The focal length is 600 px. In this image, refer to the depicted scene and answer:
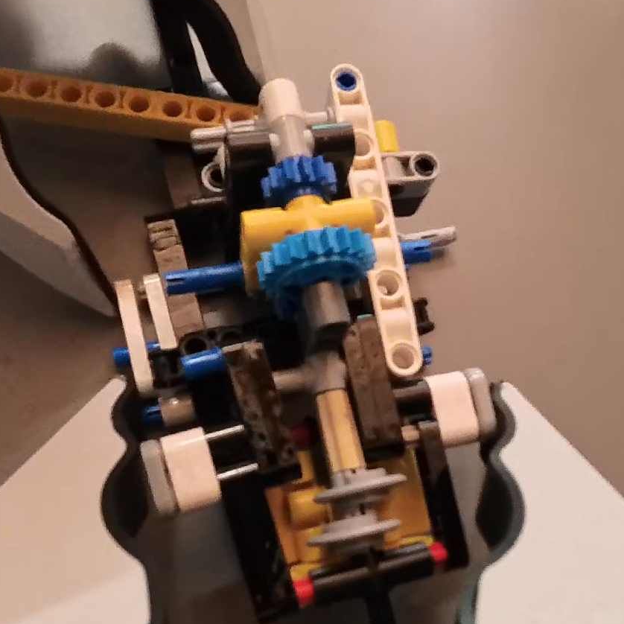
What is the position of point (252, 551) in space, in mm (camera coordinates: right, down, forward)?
(-11, 46, 107)

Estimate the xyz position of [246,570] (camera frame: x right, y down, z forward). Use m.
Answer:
(-0.012, 0.049, 0.106)

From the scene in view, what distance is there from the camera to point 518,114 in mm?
201

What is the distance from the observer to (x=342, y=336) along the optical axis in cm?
11.5

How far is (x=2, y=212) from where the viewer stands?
0.429 ft

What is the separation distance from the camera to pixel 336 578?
105mm

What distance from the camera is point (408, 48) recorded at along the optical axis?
0.206m

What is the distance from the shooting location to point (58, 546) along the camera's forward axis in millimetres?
79

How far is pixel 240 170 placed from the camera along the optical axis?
0.122 m

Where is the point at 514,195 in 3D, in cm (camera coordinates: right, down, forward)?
(6.1, -3.2, 19.0)

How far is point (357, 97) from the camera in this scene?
145mm

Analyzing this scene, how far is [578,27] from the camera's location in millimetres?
218
